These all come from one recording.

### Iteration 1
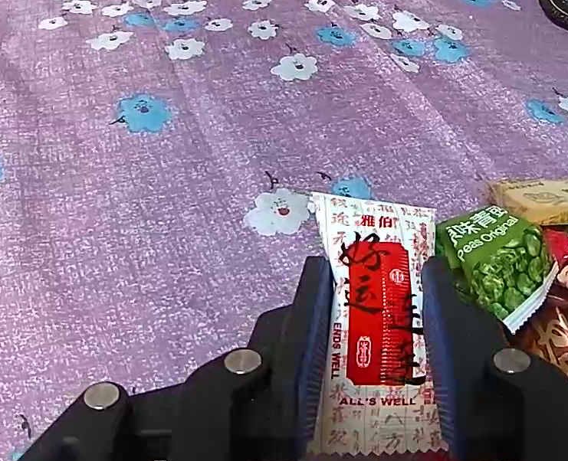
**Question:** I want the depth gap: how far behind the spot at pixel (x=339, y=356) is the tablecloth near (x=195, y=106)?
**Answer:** 0.112 metres

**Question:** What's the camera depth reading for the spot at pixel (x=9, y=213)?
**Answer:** 0.170 metres

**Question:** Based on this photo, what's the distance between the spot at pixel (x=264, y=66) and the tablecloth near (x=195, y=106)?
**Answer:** 0.050 metres

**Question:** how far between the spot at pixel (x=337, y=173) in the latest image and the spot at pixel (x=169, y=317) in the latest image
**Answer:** 0.096 metres

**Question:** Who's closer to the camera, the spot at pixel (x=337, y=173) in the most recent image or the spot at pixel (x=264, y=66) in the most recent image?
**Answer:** The spot at pixel (x=337, y=173) in the most recent image


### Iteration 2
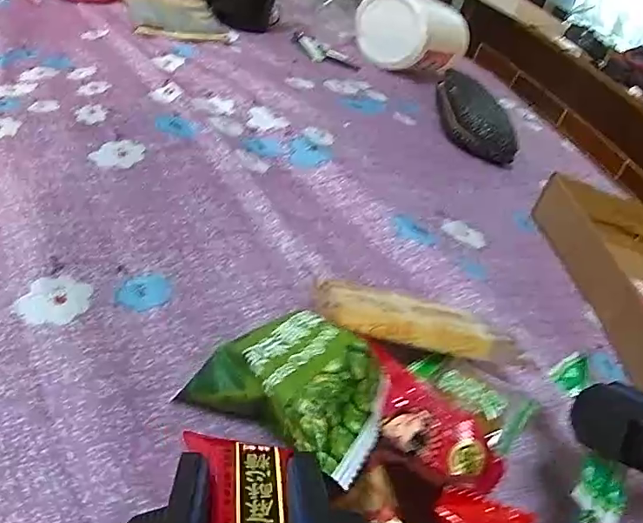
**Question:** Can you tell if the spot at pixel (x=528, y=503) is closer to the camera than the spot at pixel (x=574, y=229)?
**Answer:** Yep

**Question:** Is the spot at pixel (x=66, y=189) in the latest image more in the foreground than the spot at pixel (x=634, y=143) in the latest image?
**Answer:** Yep

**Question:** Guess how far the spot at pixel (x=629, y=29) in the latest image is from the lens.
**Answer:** 1.167 metres

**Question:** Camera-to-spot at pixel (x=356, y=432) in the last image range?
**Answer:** 0.132 metres

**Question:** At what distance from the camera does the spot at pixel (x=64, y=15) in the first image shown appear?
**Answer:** 0.259 metres

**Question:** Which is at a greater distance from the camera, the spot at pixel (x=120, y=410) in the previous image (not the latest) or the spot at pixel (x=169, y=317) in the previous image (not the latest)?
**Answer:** The spot at pixel (x=169, y=317) in the previous image (not the latest)

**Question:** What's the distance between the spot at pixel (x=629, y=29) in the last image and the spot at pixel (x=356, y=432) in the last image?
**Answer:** 1.492 metres

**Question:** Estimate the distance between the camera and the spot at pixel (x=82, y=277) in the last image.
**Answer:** 0.173 metres

